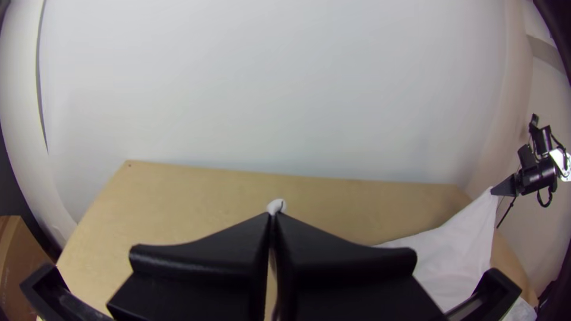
checking depth order, the spot at (x=206, y=138) or the spot at (x=288, y=173) nearer the camera?

spot at (x=206, y=138)

Camera-to-spot at (x=163, y=106) range (centimeters)? No need to be exact. Leave out the unit.

39

depth from camera for the spot at (x=254, y=19)
In centimeters, please. No need to be exact. Leave out the unit.

33

Say the depth of the spot at (x=366, y=224). In centimeters, please. No need to be exact. Leave out the unit.

38

